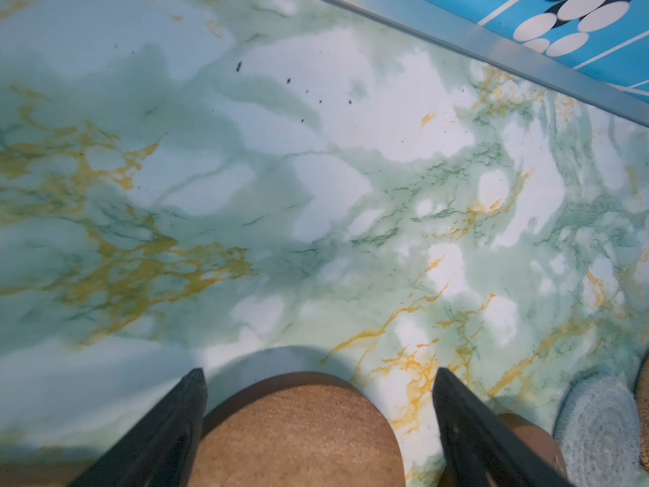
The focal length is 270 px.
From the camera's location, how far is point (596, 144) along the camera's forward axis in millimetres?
214

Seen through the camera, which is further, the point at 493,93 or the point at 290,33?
the point at 493,93

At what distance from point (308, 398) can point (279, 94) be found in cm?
11.9

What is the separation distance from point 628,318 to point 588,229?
0.093 meters

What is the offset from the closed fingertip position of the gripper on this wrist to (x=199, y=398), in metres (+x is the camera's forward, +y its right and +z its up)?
(-0.002, -0.040, -0.004)

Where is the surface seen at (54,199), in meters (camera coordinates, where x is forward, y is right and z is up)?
(0.086, -0.088, 0.014)

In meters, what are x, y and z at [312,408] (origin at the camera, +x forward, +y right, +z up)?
(0.114, -0.005, -0.062)

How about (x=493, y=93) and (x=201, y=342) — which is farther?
(x=493, y=93)

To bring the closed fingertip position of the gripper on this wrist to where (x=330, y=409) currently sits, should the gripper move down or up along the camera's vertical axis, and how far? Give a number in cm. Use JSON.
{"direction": "down", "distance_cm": 1.9}

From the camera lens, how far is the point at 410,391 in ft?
0.483

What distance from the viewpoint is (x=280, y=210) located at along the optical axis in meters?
0.116

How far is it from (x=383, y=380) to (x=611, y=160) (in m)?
0.255

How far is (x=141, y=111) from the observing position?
0.094 metres

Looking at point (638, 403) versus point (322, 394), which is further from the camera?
point (638, 403)

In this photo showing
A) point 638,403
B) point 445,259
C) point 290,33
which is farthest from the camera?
point 638,403

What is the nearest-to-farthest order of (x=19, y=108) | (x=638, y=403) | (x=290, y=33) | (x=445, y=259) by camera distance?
(x=19, y=108) < (x=290, y=33) < (x=445, y=259) < (x=638, y=403)

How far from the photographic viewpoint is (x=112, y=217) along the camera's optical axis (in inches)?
3.63

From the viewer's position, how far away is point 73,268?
0.291 ft

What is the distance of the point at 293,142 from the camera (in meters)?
0.117

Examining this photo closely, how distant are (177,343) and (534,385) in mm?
220

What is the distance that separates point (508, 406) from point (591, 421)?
83 mm

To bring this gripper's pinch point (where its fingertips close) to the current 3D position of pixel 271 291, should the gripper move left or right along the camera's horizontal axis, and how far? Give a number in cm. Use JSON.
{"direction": "left", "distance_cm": 1.9}

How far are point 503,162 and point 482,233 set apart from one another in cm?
4.6

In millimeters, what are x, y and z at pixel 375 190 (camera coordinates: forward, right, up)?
(135, 25, 25)

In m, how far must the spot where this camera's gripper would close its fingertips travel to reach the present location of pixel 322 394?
0.022

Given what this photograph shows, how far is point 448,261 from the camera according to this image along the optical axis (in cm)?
15.5

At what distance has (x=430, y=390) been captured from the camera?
15.2cm
